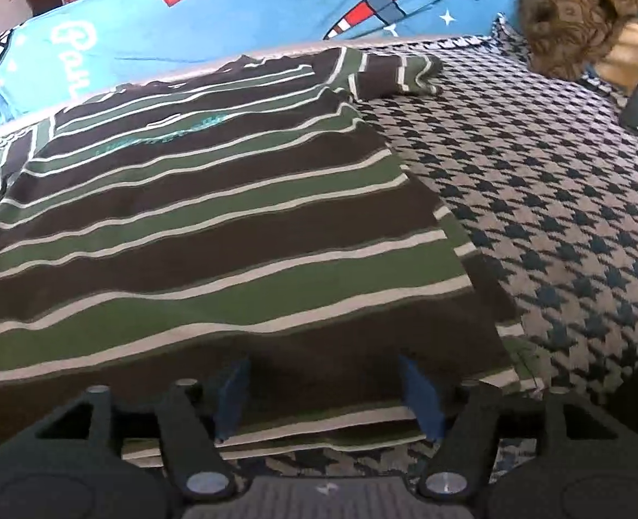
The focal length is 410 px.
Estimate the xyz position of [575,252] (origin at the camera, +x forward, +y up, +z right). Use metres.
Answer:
(0.191, 0.004, 0.140)

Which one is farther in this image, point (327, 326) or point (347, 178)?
point (347, 178)

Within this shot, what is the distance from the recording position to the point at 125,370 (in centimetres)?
16.4

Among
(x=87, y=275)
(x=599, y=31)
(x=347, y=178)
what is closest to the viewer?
(x=87, y=275)

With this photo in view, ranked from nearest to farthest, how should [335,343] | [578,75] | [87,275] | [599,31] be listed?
1. [335,343]
2. [87,275]
3. [599,31]
4. [578,75]

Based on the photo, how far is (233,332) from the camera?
17.4 cm

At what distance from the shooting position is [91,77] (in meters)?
0.52

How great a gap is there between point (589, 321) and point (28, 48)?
2.557 feet

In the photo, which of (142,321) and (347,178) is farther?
(347,178)

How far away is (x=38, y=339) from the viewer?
17.7 cm

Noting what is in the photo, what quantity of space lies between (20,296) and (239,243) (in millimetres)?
145

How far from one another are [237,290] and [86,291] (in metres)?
0.09

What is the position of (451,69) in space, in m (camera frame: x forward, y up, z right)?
(0.423, 0.225, 0.154)

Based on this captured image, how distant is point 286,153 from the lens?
0.29 metres

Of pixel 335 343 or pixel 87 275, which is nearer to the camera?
pixel 335 343

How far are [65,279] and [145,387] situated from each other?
10.2cm

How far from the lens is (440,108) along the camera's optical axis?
1.107 feet

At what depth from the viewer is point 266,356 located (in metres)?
0.16

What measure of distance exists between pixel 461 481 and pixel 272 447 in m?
0.10

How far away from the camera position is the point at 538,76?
408mm

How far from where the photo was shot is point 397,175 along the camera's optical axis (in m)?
0.24

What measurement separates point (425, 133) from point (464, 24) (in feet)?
1.34

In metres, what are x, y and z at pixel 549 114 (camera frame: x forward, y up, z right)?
(0.318, 0.137, 0.215)
